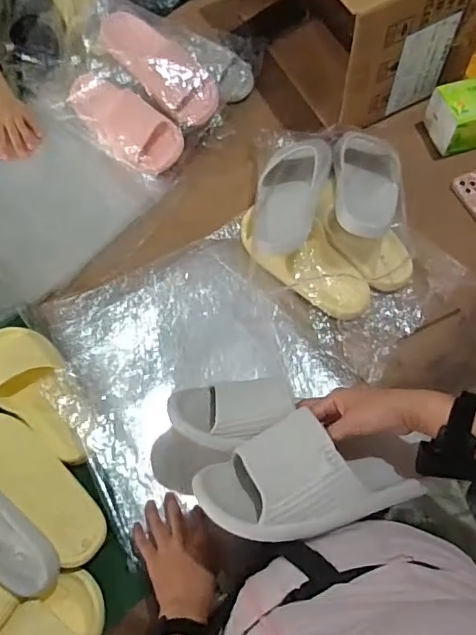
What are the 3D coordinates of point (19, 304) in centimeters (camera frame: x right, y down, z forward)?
(-33.3, -1.8, 75.3)

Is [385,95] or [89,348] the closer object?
[89,348]

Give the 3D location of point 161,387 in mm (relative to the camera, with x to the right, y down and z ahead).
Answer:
(-112, 106, 708)

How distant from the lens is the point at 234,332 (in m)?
0.74

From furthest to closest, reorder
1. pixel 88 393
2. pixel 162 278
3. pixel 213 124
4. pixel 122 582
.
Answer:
pixel 213 124
pixel 162 278
pixel 88 393
pixel 122 582

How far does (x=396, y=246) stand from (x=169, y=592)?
0.57 meters

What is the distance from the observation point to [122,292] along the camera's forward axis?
2.552 ft

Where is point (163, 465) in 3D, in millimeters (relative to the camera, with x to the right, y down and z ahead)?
(-104, 209, 665)

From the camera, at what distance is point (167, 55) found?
83.6 cm

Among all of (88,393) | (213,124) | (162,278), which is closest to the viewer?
(88,393)

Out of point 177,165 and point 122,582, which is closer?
point 122,582

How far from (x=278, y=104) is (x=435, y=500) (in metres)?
0.75

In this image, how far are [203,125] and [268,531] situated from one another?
671mm

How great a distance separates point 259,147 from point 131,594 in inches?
28.57

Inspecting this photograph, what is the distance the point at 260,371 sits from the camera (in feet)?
2.33

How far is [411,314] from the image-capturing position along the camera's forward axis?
0.72 metres

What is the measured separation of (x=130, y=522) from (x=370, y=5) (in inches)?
29.95

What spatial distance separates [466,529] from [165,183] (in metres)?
0.70

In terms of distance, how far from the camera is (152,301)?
30.07 inches

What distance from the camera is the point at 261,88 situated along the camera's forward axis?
3.099 ft

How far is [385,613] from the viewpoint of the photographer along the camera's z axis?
275 mm

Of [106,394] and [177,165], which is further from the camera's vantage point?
[177,165]

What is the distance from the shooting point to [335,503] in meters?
0.46
